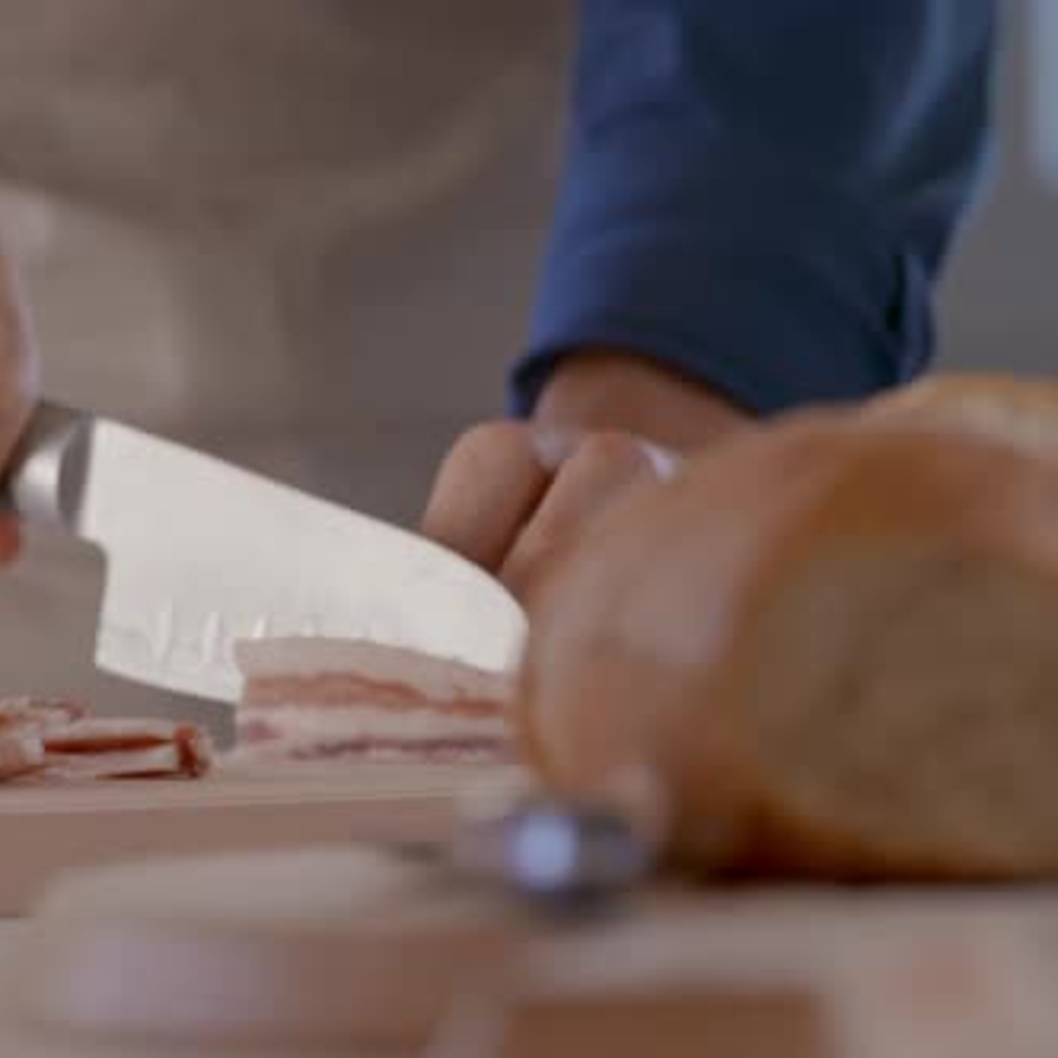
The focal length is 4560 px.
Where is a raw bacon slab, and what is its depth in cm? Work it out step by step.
Position in the image: (364, 705)
Edge pixels: (243, 693), (505, 718)
Apparent span = √((505 − 243)² + (718 − 693)²) = 263 px
Actual span ≈ 5.9 cm
Depth = focal length × actual span / apparent span = 4560 × 5.9 / 263 = 102.3 cm
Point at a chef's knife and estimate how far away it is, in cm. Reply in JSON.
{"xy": [234, 559], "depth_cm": 110.6}
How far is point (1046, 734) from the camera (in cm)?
70.3
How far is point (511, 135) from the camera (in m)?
1.490
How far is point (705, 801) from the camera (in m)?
0.693
